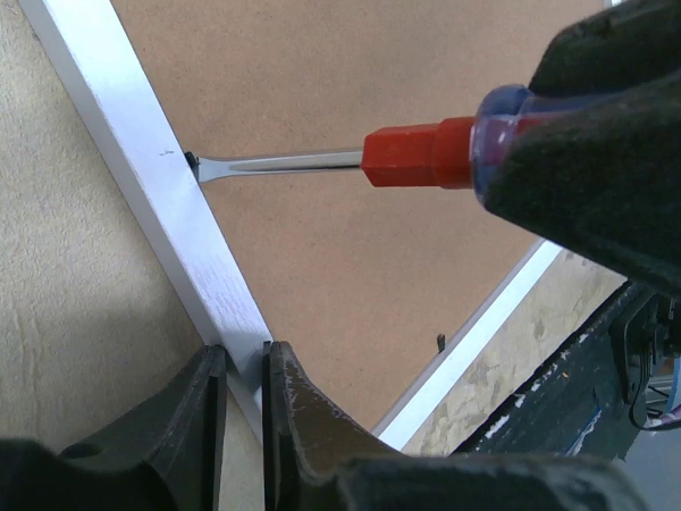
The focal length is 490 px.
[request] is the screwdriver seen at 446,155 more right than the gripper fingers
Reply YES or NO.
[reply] YES
